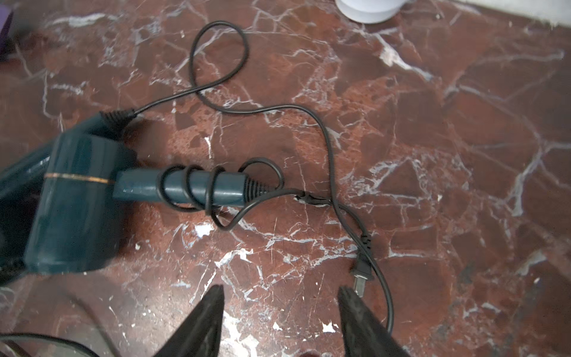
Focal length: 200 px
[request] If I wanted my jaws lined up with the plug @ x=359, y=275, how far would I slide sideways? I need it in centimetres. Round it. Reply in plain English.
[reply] Measured left/right from the fingertips, the plug @ x=359, y=275 sits 8 centimetres right.
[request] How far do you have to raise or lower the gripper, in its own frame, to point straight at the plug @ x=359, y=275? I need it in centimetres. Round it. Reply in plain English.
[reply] The TCP, moving up or down in the gripper frame to center on the plug @ x=359, y=275, needs to go 7 centimetres down.
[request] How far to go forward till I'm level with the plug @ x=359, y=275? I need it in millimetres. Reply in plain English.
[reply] In the pointing direction, the distance still to close between the jaws and the plug @ x=359, y=275 is 70 millimetres.
